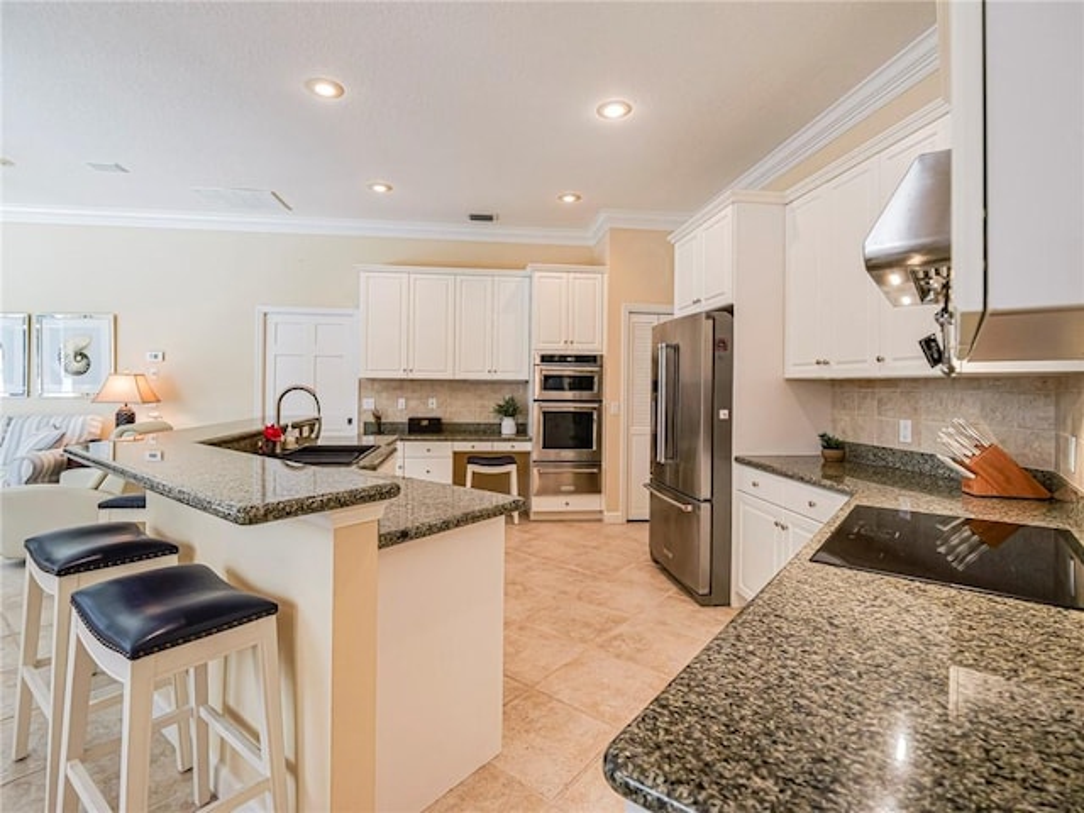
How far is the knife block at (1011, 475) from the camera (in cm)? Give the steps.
Edge pixels: (961, 489), (1051, 494)
Real size ≈ 33.3 cm
Apparent size = sqrt((1051 - 961)^2 + (494 - 489)^2) = 90 px
Focal length ≈ 520 px
Distance = focal length * real size / apparent size = 520 * 33.3 / 90 = 192.4 cm
